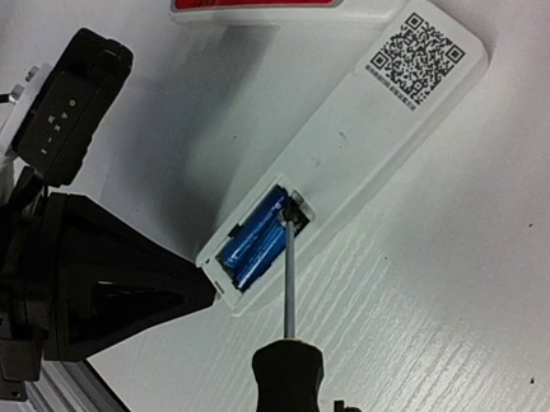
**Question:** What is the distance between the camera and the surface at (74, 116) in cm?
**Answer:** 13.1 cm

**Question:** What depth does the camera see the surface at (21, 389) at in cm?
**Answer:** 14.8 cm

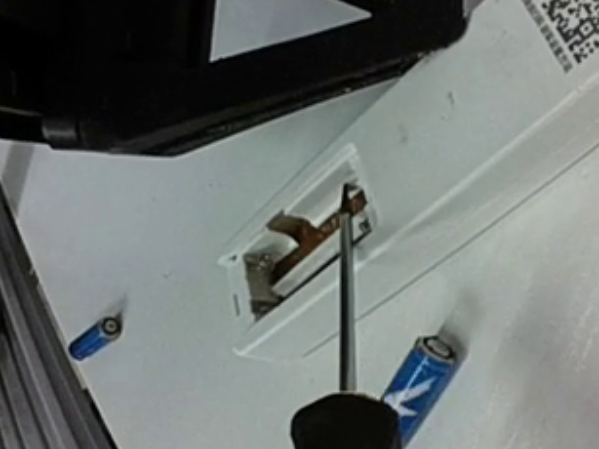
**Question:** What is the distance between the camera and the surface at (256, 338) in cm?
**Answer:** 17.5 cm

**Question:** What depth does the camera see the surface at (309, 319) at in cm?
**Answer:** 16.6 cm

